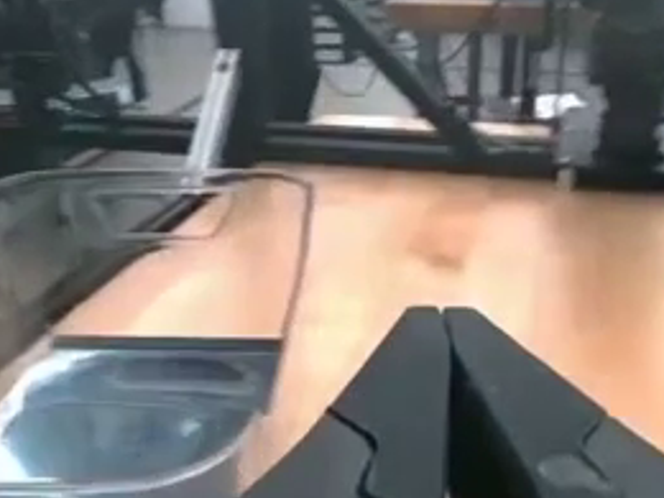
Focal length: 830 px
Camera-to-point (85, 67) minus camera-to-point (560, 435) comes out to 813 millimetres.
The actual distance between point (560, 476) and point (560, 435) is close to 7 millimetres.
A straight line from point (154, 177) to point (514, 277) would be 343 millimetres long.
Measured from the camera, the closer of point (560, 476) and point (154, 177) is point (560, 476).
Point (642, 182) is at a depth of 694 millimetres.
